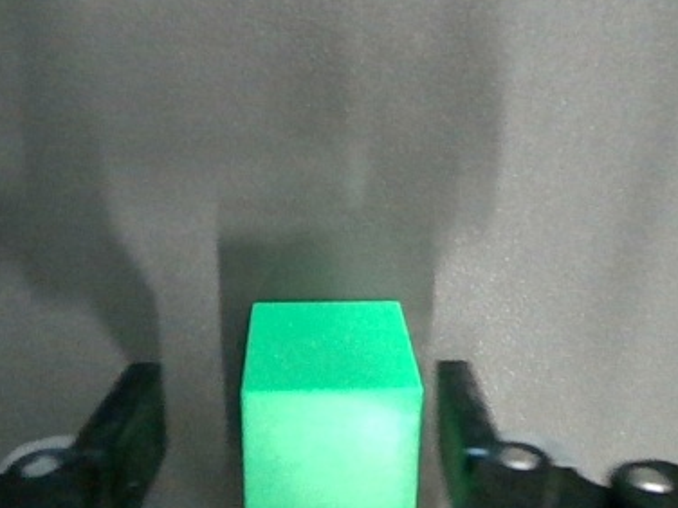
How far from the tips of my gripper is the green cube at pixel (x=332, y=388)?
That's about 38 mm.
